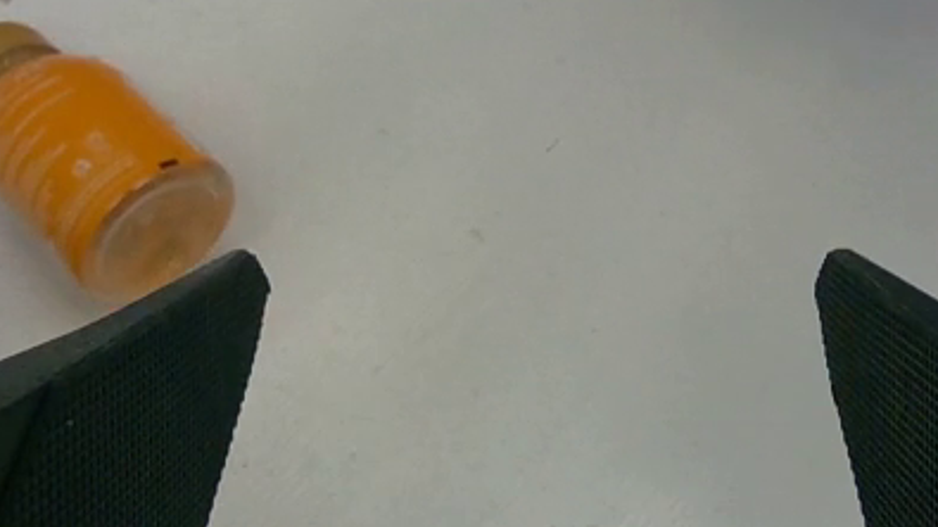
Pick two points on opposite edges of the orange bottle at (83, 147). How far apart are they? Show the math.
True size ≈ 5.6 cm
Opposite edges: (19, 211), (137, 94)
Size in pixels = sqrt((137 - 19)^2 + (211 - 94)^2) = 166 px
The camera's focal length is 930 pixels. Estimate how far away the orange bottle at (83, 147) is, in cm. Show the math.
Depth = focal length * true size / size in pixels = 930 * 5.6 / 166 = 31.4 cm
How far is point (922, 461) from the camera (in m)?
0.11
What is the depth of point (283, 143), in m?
0.41
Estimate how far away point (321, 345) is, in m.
0.38
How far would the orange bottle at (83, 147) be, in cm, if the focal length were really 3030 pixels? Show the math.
Depth = focal length * true size / size in pixels = 3030 * 5.6 / 166 = 102.2 cm
